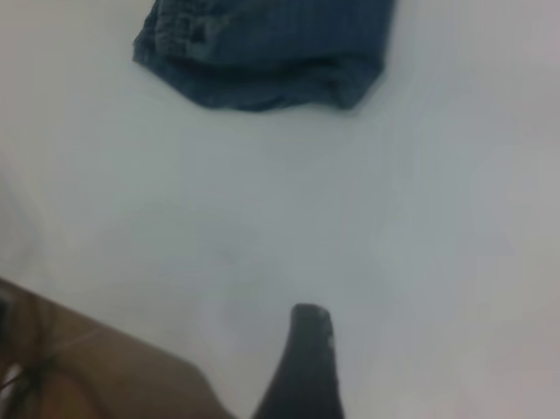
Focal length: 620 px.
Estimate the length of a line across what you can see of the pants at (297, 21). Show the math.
Real size ≈ 25.9 cm
Opposite edges: (145, 21), (390, 21)
Size in pixels = 390 − 145 = 245 px
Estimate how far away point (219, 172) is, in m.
0.609
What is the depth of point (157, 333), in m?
0.574
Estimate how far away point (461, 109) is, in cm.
56.1
